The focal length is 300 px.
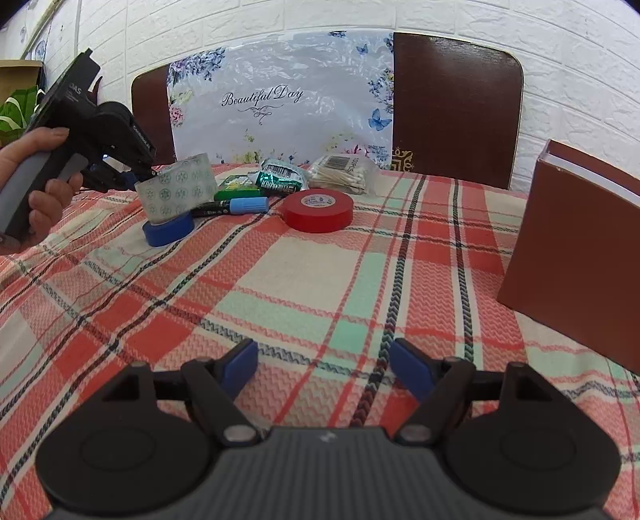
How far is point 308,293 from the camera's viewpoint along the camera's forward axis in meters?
0.196

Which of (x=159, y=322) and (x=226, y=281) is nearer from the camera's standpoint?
(x=159, y=322)

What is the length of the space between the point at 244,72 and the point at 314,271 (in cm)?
43.9

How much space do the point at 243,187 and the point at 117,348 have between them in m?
0.233

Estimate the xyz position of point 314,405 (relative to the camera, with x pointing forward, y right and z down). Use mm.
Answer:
(128, -6, 59)

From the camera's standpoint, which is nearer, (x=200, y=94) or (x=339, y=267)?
(x=339, y=267)

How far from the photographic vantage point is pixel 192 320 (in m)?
0.170

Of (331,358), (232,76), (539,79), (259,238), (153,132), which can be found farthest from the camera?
(153,132)

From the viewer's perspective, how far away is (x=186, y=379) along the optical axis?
7.6cm

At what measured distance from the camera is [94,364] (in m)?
0.133

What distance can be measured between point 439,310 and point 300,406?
10.6cm

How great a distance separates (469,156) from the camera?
0.399 meters

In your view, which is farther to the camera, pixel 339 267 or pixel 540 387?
pixel 339 267

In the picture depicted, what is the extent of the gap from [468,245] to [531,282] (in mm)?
96

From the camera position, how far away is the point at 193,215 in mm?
296

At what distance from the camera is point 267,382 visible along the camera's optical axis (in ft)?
0.451

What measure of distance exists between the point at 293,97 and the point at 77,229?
0.396m

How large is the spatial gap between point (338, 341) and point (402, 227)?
6.27 inches

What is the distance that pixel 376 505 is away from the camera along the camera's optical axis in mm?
37

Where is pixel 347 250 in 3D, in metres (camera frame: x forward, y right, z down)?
(0.242, 0.015, -0.021)

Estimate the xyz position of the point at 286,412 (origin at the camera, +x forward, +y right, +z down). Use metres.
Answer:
(0.124, -0.019, 0.062)

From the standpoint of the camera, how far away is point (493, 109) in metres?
0.345

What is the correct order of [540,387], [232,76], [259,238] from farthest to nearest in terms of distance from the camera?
[232,76], [259,238], [540,387]
